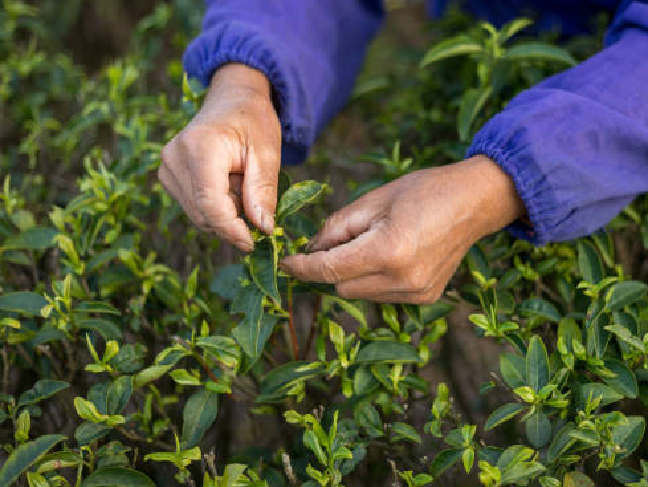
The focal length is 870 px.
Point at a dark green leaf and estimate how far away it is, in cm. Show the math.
Location: (540, 53)
Edges: (506, 51), (577, 61)
Size in pixels = sqrt((577 - 506)^2 + (61 - 51)^2) = 72 px
Actual size ≈ 5.5 cm
Depth = focal length * actual size / size in pixels = 870 * 5.5 / 72 = 66.5 cm
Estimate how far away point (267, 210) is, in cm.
54.9
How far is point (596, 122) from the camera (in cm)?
59.3
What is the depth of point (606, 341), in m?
0.563
